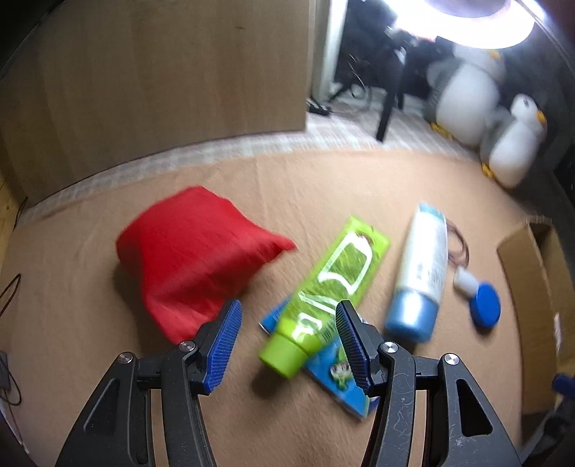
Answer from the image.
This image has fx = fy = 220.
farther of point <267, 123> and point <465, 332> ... point <267, 123>
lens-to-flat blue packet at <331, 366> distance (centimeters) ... 14.2
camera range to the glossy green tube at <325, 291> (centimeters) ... 16.3
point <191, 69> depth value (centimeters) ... 18.3
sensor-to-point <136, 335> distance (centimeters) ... 14.8
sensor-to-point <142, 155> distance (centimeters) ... 25.3
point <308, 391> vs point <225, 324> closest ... point <225, 324>
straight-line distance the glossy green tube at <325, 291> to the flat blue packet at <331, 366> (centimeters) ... 5.7
